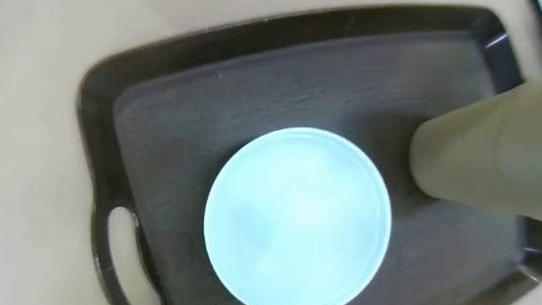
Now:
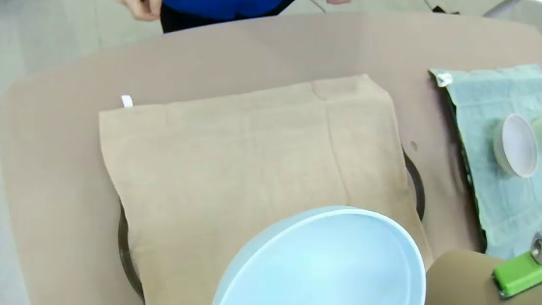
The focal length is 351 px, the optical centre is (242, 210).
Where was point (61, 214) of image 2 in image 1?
[3, 203]
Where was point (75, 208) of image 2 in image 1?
[24, 192]
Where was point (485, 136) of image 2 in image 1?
out of view
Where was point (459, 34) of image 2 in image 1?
out of view
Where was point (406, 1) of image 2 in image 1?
out of view
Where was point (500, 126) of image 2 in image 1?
out of view
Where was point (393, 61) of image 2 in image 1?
out of view
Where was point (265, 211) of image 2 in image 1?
hidden
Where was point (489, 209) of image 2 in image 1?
out of view
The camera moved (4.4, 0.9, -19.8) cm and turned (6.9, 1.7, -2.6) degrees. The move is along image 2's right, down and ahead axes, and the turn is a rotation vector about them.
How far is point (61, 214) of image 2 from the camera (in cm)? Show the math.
Same point in image 1: (3, 203)
Lens distortion: too large to triangulate
Depth ≈ 43.1 cm
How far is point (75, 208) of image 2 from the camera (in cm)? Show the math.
Same point in image 1: (24, 192)
Lens distortion: too large to triangulate
Depth ≈ 43.4 cm
